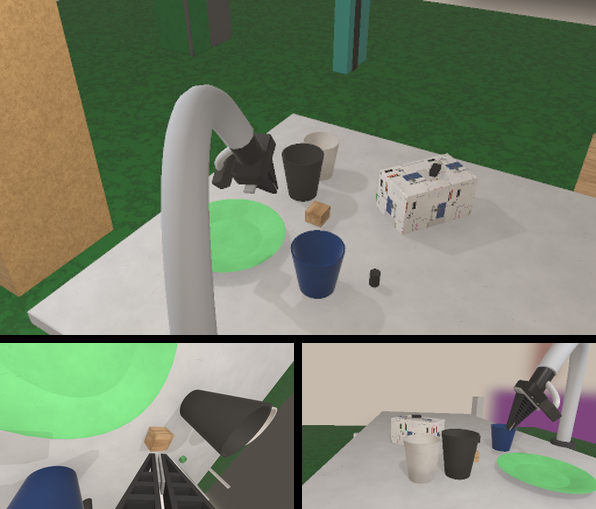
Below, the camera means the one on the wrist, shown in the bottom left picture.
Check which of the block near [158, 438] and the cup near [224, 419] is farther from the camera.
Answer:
block
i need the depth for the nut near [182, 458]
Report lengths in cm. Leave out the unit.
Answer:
31.2
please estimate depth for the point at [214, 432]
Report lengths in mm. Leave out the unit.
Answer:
149
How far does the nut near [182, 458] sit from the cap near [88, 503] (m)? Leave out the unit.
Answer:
0.239
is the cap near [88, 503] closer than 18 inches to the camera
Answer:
Yes.
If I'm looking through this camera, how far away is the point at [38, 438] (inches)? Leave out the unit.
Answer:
5.4
